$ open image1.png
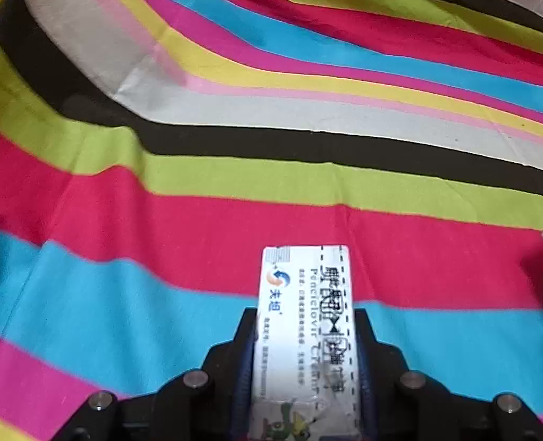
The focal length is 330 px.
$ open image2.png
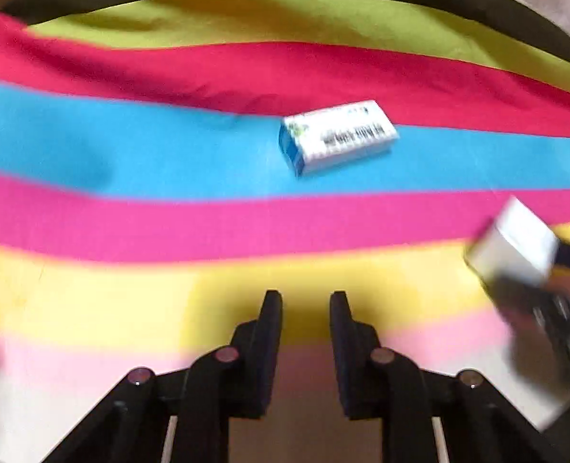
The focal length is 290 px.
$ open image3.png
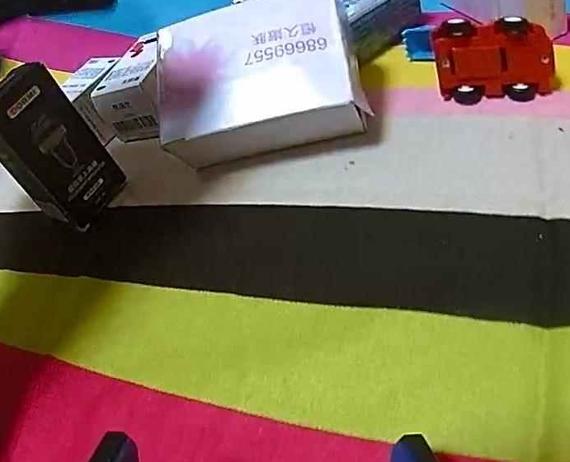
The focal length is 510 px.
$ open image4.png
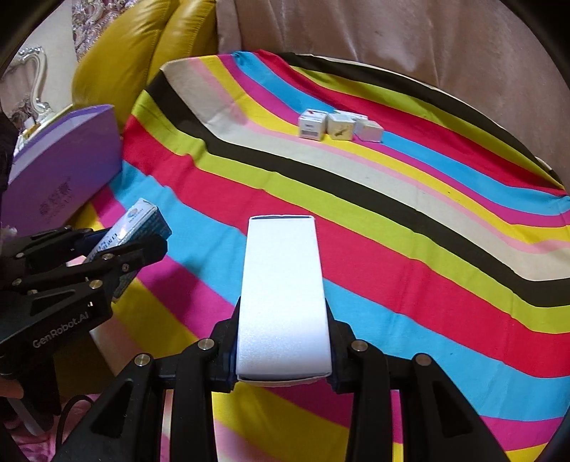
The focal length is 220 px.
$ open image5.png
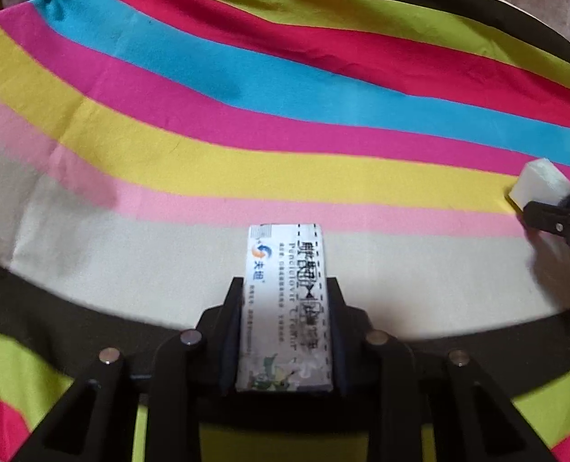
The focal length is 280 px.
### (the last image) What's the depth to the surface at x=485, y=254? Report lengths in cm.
14 cm.

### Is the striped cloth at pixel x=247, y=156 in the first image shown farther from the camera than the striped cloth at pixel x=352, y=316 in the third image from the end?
Yes.

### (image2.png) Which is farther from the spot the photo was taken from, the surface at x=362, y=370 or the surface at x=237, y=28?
The surface at x=237, y=28.

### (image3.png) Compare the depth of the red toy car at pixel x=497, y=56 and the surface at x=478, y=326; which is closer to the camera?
The surface at x=478, y=326.

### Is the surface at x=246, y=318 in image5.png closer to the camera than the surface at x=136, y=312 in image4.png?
Yes.

